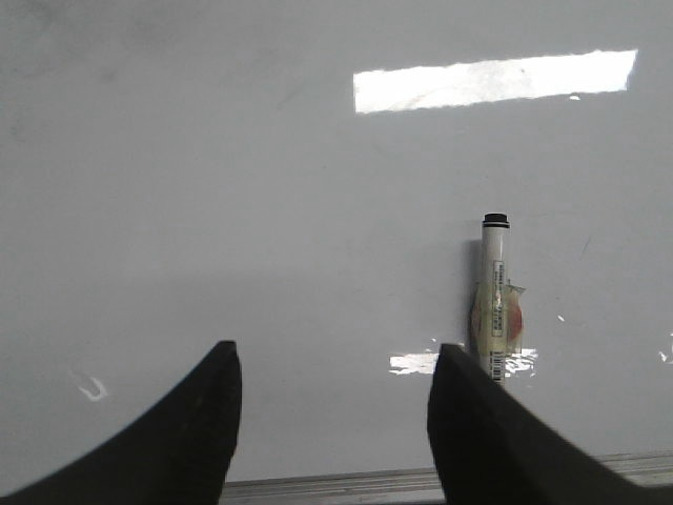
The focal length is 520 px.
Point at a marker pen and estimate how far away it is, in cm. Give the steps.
Position in the image: (494, 296)
Edges: (472, 297), (518, 298)
Span in pixels = sqrt((518 - 472)^2 + (298 - 297)^2) = 46 px
Actual span: about 2.8 cm
Distance = focal length * actual span / span in pixels = 520 * 2.8 / 46 = 31.7 cm
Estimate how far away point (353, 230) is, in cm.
33.9
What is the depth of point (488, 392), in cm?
9.2
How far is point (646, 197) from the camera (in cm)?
34.2
